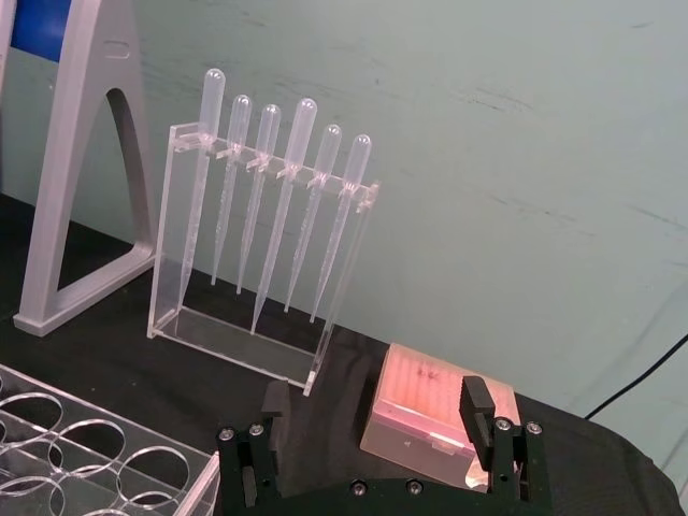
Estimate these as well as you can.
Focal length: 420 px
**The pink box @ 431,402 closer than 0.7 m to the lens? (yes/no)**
yes

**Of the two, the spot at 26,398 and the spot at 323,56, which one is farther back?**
The spot at 323,56 lies farther out.

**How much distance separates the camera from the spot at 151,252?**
Somewhere near 0.466 m.

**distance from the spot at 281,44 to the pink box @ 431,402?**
They're about 0.583 m apart.

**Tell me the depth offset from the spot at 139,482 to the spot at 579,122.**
Just about 0.342 m.

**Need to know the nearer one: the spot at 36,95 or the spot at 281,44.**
Pretty sure it's the spot at 281,44.

